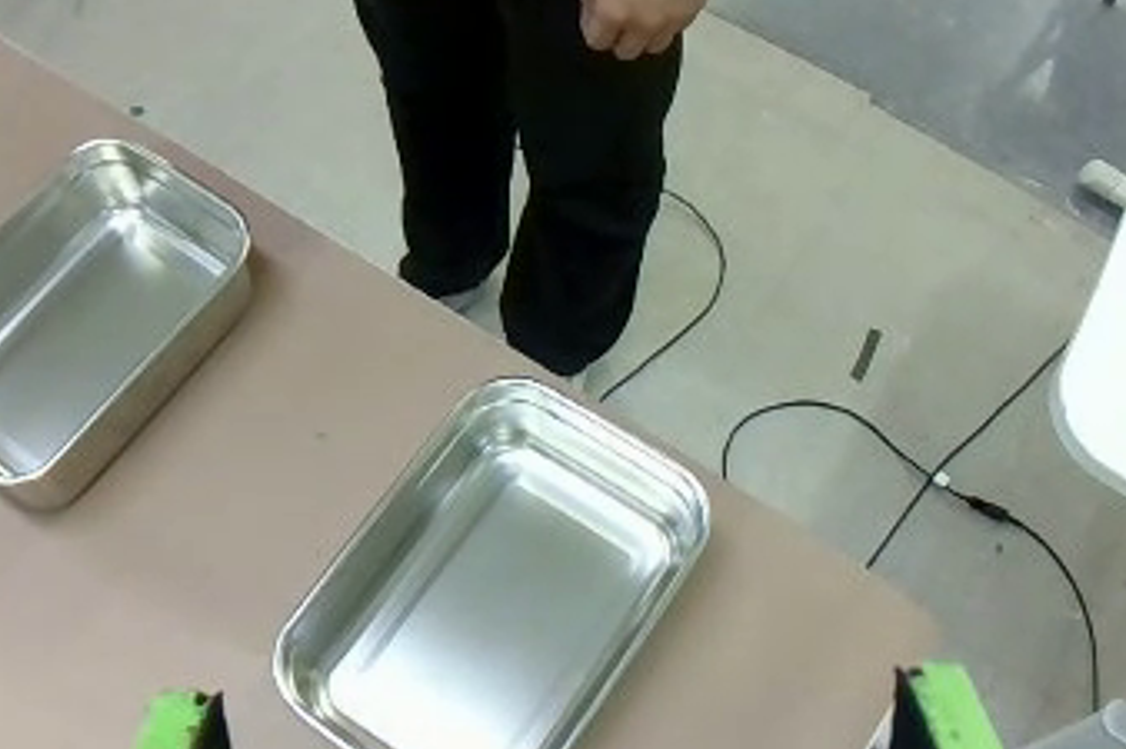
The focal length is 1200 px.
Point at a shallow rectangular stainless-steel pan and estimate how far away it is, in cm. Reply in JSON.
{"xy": [491, 600], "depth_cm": 55.8}
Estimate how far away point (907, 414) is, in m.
1.587
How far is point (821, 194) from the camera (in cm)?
176.0
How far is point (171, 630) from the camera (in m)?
0.548
